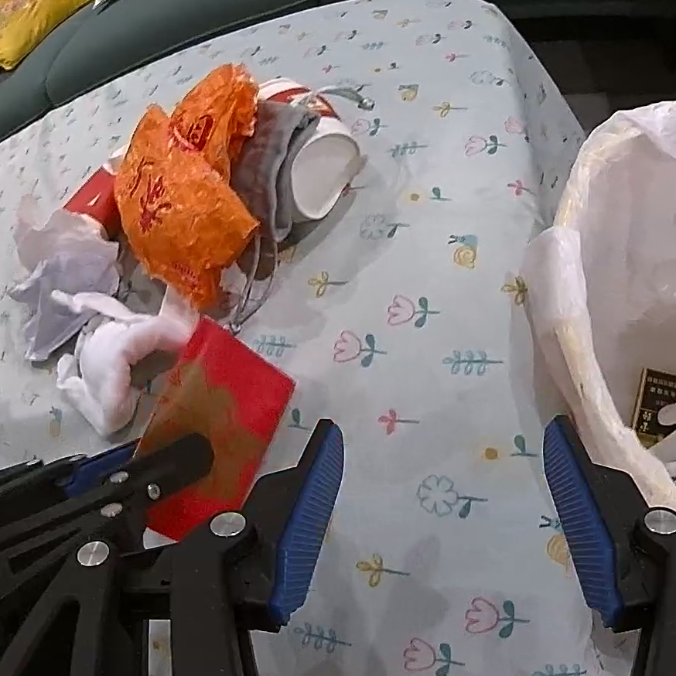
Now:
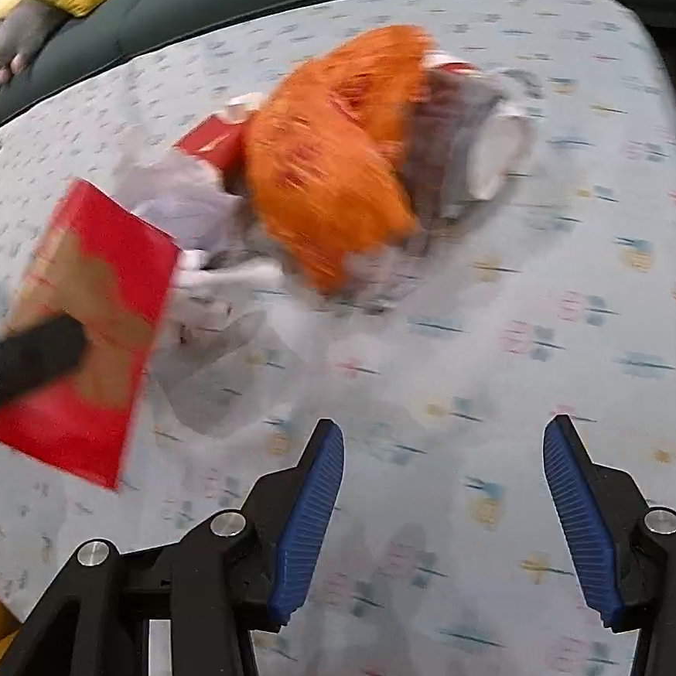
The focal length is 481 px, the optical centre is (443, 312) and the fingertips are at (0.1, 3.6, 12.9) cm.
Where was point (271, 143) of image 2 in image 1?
[131, 190]
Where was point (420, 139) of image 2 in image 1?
[249, 170]
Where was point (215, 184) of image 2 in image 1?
[98, 235]
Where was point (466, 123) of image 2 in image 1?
[282, 151]
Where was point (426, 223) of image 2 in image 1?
[262, 248]
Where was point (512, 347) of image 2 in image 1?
[342, 357]
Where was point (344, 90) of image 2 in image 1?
[194, 132]
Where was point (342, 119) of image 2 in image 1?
[188, 159]
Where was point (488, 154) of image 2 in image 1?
[308, 176]
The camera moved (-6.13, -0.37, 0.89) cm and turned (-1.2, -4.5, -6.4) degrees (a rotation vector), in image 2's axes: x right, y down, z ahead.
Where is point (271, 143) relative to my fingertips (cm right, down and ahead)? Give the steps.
In image 1: (131, 190)
Lens distortion: too large to triangulate
Depth ≈ 22.8 cm
Right of the camera ≈ -8.9 cm
Down from the camera ≈ -8.8 cm
Offset = (right, down, depth) - fingertips = (-8.9, -8.8, 22.8) - (0.1, 3.6, 12.9) = (-9.0, -12.4, 9.9) cm
Between the fingers? no
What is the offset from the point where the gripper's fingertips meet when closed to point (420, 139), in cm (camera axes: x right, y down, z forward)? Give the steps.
In image 1: (249, 170)
Lens distortion: too large to triangulate
Depth ≈ 21.6 cm
Right of the camera ≈ -1.1 cm
Down from the camera ≈ -8.2 cm
Offset = (right, down, depth) - fingertips = (-1.1, -8.2, 21.6) - (0.1, 3.6, 12.9) = (-1.2, -11.8, 8.7) cm
Between the fingers? no
